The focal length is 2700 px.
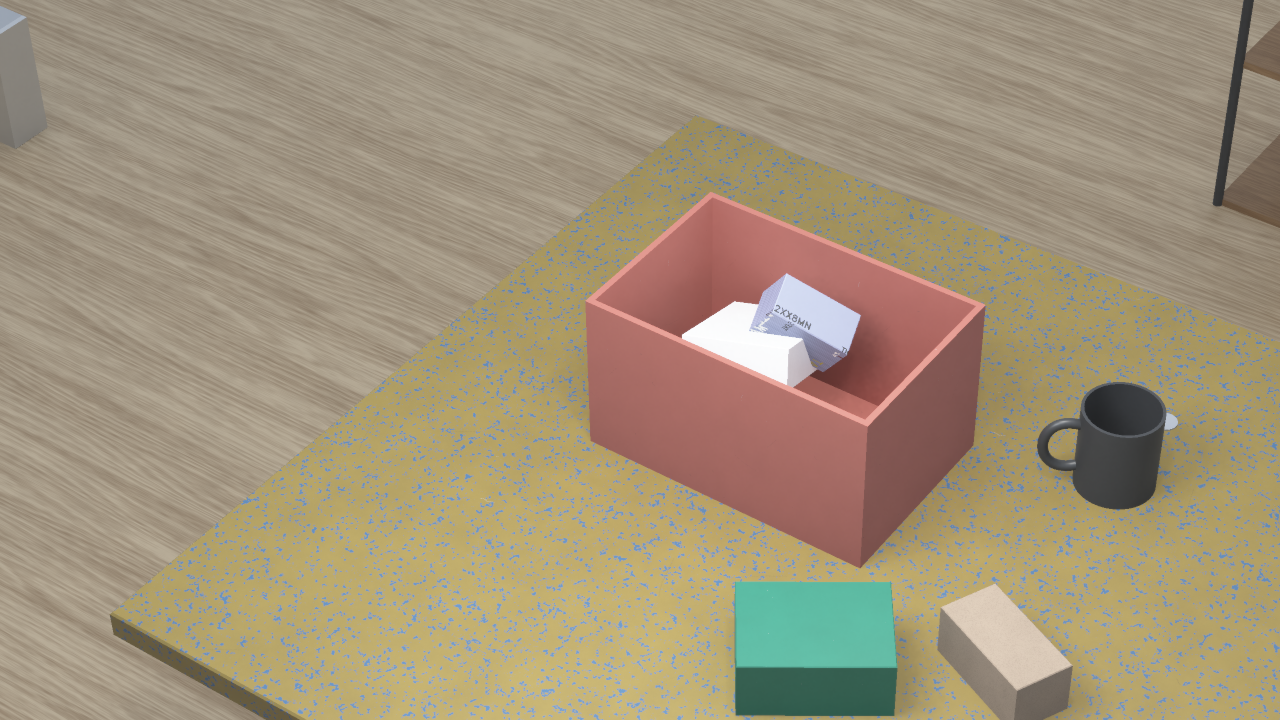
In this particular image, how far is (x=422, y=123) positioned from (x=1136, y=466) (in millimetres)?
1895

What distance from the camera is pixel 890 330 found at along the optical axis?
2.51m

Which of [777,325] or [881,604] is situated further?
[777,325]

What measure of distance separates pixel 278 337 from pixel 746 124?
2.699 feet

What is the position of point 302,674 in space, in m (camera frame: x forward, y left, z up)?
(2.324, 0.291, -0.271)

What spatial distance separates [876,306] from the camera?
2.50 metres

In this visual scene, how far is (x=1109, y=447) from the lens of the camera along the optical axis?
242.1 centimetres

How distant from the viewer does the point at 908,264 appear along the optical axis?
274.6cm

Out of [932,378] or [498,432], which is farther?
[498,432]

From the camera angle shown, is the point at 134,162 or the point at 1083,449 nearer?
the point at 1083,449

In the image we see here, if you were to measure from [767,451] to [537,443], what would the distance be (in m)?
0.26

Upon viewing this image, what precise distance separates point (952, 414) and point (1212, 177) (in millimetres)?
1635

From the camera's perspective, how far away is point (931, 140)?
4.05m

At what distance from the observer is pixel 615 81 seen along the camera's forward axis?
4.18 m

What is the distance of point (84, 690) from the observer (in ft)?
10.55

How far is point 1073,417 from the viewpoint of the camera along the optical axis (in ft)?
8.41

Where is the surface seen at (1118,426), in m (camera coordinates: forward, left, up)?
(2.498, -0.443, -0.062)
